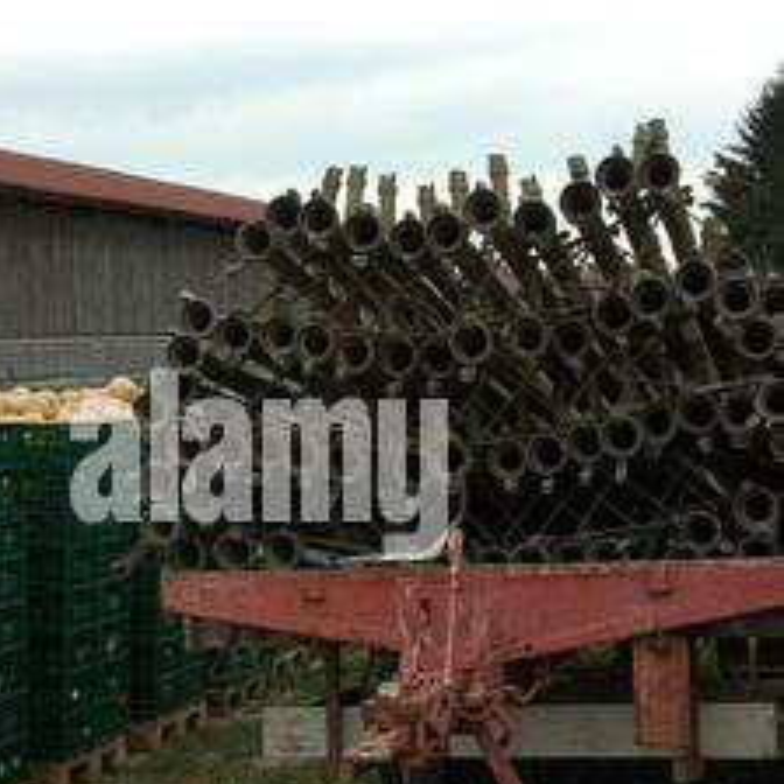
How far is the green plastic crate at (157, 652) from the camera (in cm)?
1394.5
